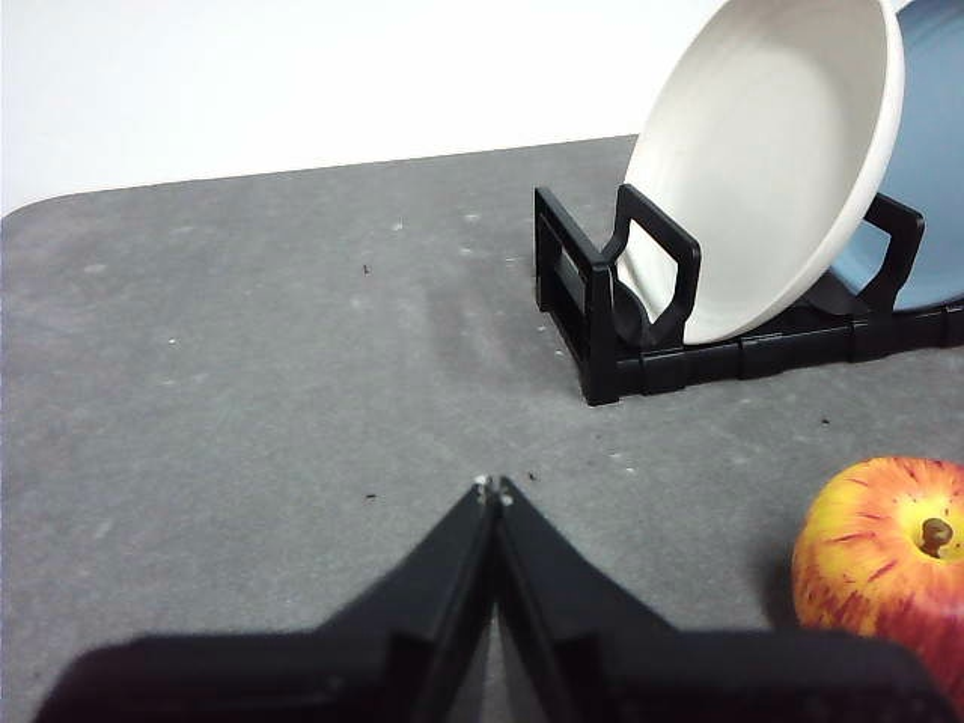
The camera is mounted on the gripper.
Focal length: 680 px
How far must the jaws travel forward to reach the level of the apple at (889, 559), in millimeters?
Approx. 39mm.

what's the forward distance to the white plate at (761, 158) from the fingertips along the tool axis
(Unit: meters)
Approx. 0.276m.

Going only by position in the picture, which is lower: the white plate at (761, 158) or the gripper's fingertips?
The gripper's fingertips.

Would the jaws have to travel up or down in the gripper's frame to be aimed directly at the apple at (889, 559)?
Down.

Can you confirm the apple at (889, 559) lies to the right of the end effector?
Yes.

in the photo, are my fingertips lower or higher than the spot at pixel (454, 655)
Higher.

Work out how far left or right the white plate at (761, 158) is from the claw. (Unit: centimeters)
Right 14.6cm.

